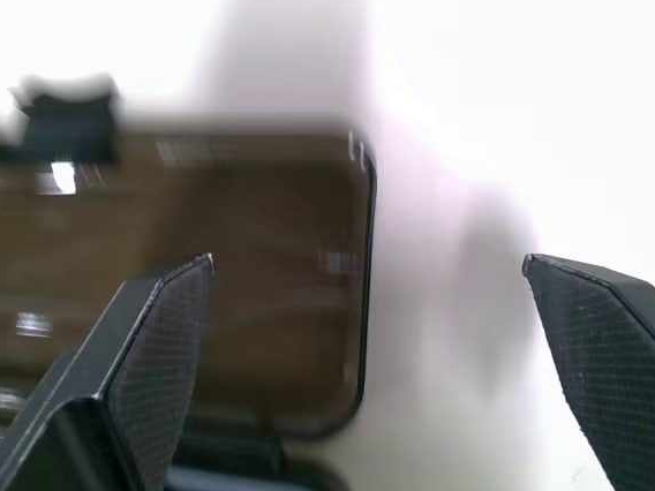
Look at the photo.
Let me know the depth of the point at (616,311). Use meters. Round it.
0.07
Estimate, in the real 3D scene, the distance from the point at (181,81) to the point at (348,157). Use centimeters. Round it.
6
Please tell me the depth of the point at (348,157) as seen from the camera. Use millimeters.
125
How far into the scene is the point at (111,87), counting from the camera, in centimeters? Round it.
13
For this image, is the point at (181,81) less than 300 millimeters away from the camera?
Yep
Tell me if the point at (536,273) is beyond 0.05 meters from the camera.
Yep
